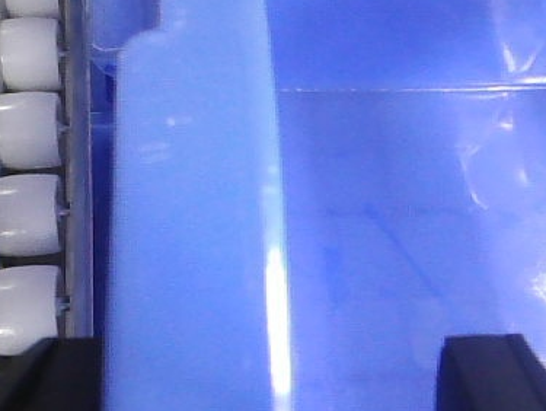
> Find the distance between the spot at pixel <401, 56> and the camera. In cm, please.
28.3 cm.
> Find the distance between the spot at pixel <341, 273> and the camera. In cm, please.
27.1 cm.
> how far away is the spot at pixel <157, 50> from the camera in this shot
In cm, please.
9.5 cm.
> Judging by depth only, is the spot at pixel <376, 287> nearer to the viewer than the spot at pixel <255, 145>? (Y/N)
N.
